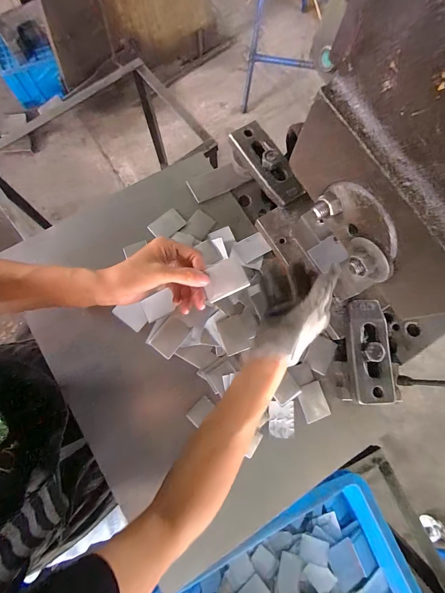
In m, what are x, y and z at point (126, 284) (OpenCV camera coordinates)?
(-0.098, -0.012, 0.305)

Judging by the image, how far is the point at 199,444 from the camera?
30.4cm

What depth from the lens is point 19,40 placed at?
3.907ft

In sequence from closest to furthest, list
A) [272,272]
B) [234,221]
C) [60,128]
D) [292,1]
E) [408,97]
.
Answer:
[408,97] < [272,272] < [234,221] < [60,128] < [292,1]

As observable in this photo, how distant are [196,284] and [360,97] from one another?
20.4cm

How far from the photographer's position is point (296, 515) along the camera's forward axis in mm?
429

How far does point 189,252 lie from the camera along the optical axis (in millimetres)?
324

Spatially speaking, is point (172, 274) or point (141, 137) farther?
point (141, 137)

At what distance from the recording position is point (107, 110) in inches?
52.53

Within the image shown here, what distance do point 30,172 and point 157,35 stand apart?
0.826 meters

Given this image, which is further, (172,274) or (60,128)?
(60,128)

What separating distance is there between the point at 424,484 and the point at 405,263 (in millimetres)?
1276

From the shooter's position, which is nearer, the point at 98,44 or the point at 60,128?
the point at 98,44

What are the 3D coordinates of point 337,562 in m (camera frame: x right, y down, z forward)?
(0.190, 0.439, 0.491)

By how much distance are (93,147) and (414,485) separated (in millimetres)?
1892

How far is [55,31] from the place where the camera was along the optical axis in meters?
1.105

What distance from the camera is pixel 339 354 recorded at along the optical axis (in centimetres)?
41.7

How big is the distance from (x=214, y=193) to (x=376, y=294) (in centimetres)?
28.2

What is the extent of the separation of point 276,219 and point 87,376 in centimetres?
33.7

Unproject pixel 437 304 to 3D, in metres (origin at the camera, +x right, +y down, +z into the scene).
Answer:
(0.145, 0.005, 0.201)

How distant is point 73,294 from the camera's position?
1.052 ft

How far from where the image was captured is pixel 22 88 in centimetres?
129.8

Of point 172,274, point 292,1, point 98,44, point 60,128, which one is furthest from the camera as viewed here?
point 292,1
